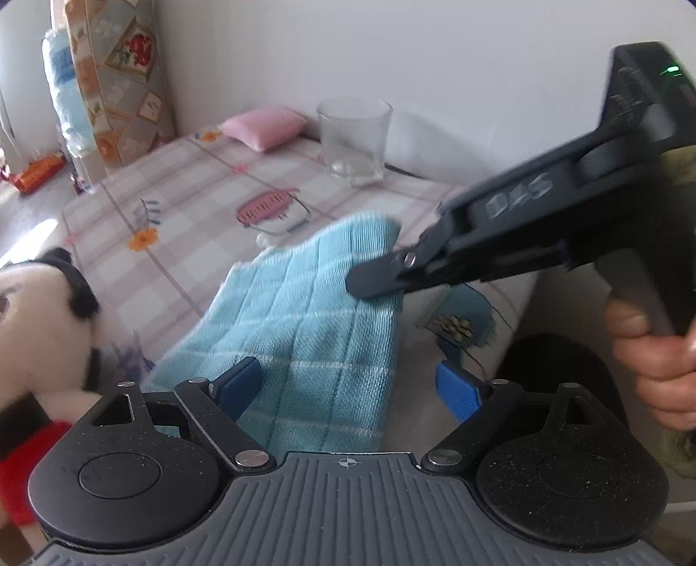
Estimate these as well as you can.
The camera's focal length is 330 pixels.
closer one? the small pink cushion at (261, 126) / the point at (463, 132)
point at (463, 132)
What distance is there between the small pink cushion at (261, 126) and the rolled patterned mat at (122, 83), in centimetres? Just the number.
41.1
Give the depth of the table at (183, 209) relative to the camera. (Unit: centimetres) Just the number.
30.4
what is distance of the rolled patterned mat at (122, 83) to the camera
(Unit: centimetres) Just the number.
44.5
